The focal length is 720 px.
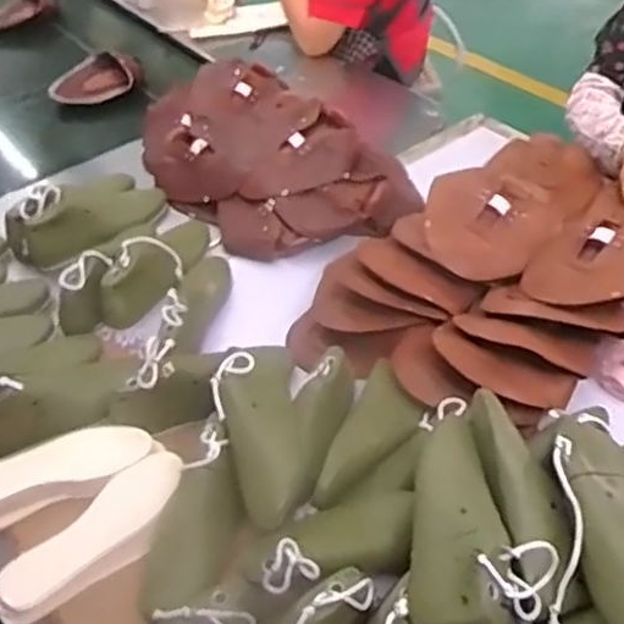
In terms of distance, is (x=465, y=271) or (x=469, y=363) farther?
(x=465, y=271)

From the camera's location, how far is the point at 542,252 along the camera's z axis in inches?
41.66

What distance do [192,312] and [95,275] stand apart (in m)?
0.16

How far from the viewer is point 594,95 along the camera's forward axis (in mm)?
1374

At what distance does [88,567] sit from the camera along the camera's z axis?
813 millimetres

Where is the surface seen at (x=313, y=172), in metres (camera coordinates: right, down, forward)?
(0.002, -0.234, 1.220)

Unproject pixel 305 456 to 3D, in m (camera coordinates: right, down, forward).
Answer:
(-0.007, 0.169, 0.847)

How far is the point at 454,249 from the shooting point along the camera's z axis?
3.489 ft

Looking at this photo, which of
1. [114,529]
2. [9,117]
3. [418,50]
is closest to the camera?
[114,529]

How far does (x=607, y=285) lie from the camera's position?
96.0cm

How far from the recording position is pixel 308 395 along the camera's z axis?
910 millimetres

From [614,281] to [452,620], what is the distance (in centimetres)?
51.6

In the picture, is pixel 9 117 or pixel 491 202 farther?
pixel 9 117

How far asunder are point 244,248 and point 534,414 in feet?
1.79

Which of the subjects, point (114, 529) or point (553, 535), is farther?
point (114, 529)

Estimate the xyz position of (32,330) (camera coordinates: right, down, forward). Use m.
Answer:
(-0.416, 0.027, 1.072)

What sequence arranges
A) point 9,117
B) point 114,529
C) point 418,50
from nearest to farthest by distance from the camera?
point 114,529
point 9,117
point 418,50

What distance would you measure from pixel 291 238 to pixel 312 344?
0.22m

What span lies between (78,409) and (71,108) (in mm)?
1007

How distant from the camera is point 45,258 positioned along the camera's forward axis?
1202 millimetres

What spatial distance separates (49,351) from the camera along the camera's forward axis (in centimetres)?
101.7

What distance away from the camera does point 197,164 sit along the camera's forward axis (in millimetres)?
1296

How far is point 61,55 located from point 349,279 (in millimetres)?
1452
